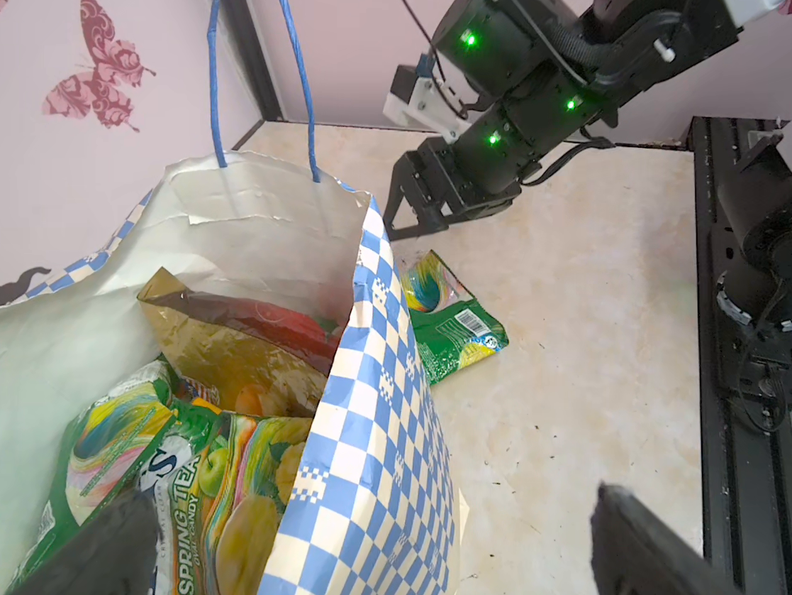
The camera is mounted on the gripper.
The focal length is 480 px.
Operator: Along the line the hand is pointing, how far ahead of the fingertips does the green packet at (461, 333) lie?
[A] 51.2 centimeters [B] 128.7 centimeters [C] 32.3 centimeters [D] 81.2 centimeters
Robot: C
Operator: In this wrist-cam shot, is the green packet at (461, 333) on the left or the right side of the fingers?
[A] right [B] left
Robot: A
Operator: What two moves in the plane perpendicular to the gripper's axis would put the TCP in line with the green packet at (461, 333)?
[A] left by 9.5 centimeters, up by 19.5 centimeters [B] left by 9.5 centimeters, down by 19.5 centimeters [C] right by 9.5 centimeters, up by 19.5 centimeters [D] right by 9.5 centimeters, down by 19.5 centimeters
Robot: D
